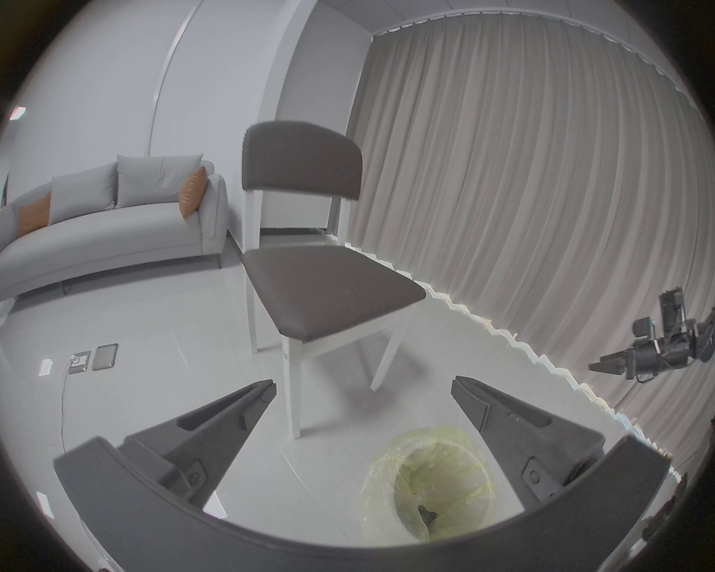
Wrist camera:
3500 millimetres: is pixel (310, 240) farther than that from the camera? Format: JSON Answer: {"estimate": false}
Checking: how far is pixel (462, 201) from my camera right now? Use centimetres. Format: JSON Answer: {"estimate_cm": 132}
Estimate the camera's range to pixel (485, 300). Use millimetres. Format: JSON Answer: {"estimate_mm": 1280}
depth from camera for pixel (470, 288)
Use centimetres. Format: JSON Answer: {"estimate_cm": 138}
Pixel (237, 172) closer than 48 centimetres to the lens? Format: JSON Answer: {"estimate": false}
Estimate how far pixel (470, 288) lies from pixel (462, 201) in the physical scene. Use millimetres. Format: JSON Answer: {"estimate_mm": 679}
